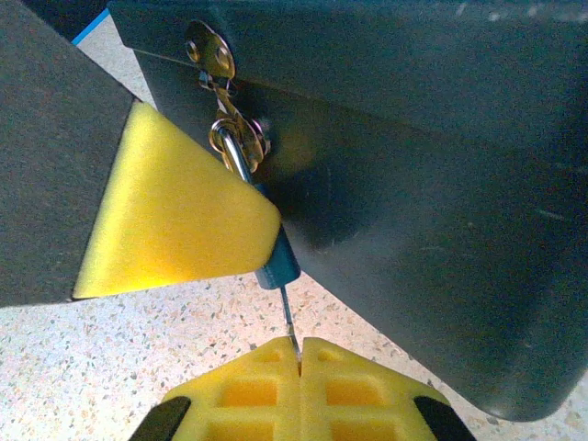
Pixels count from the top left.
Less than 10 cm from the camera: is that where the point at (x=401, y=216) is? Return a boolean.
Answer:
True
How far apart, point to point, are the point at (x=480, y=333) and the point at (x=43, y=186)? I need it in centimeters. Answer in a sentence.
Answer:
From the point at (x=480, y=333) to the point at (x=43, y=186) it is 8.0 cm.
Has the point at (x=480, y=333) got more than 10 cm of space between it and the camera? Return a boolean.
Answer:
False
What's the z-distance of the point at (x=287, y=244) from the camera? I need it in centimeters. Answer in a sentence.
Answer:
The distance from the camera to the point at (x=287, y=244) is 8.6 cm.
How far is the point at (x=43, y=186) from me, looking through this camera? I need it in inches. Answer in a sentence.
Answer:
From the lens, the point at (x=43, y=186) is about 2.1 in away.
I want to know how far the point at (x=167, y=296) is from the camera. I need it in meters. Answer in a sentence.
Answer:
The range from the camera to the point at (x=167, y=296) is 0.205 m.
